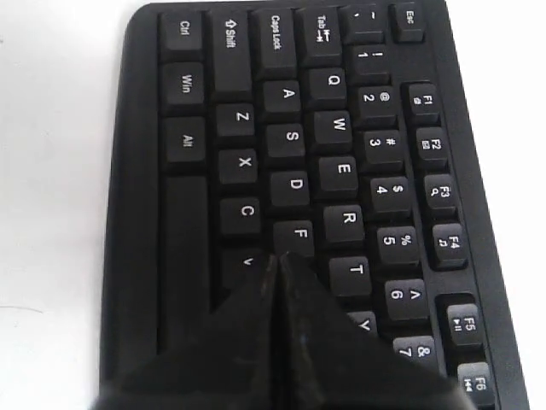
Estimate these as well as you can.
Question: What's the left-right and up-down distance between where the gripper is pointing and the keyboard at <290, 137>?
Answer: 0.2in to the right, 1.4in up

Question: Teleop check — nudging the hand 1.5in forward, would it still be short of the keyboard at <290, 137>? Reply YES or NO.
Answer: YES

